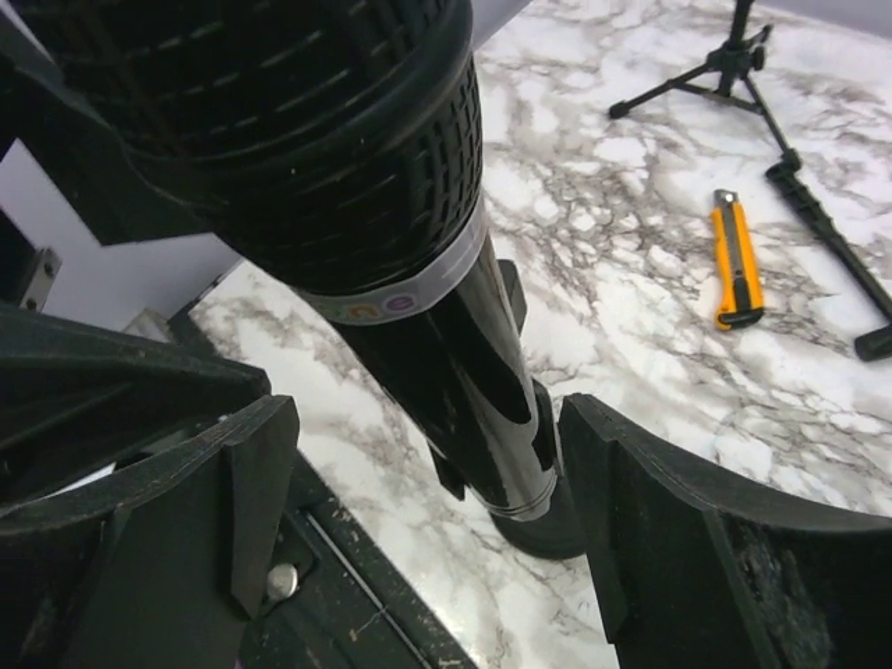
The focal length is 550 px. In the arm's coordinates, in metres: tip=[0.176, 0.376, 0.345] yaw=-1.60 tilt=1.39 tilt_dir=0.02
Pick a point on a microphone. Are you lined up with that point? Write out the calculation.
Microphone: at (311, 126)
Where the gripper would land, going straight down: (427, 409)
Offset right in the picture ≈ 0.012 m (measured in the arm's xy plane; from this camera angle, the point appears left of the landing spot)
Offset up in the picture ≈ 0.003 m
Picture right, in the arm's axes = (cos(yaw), sin(yaw)) = (cos(-1.60), sin(-1.60)) = (-0.029, -1.000)
Picture up, in the arm's axes = (-sin(yaw), cos(yaw)) = (1.000, -0.029)
Move = offset right × picture right + offset up × picture up = 0.012 × (-0.029, -1.000) + 0.003 × (1.000, -0.029) = (0.003, -0.012) m
Goal = tip + move = (0.176, 0.376) + (0.003, -0.012) = (0.179, 0.364) m
Distance to move = √(0.003² + (-0.012)²) = 0.012 m
Lined up (within 0.02 m)? 0.012 < 0.02, so yes
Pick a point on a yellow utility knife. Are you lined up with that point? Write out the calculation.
Yellow utility knife: at (742, 307)
Where the gripper would land, going straight down: (427, 409)
Offset right in the picture ≈ 0.183 m
Offset up in the picture ≈ 0.186 m
Picture right, in the arm's axes = (cos(yaw), sin(yaw)) = (cos(-1.60), sin(-1.60)) = (-0.029, -1.000)
Picture up, in the arm's axes = (-sin(yaw), cos(yaw)) = (1.000, -0.029)
Move = offset right × picture right + offset up × picture up = 0.183 × (-0.029, -1.000) + 0.186 × (1.000, -0.029) = (0.181, -0.188) m
Goal = tip + move = (0.176, 0.376) + (0.181, -0.188) = (0.357, 0.188) m
Distance to move = √(0.181² + (-0.188)²) = 0.261 m
Lined up (within 0.02 m)? 0.261 ≥ 0.02, so no
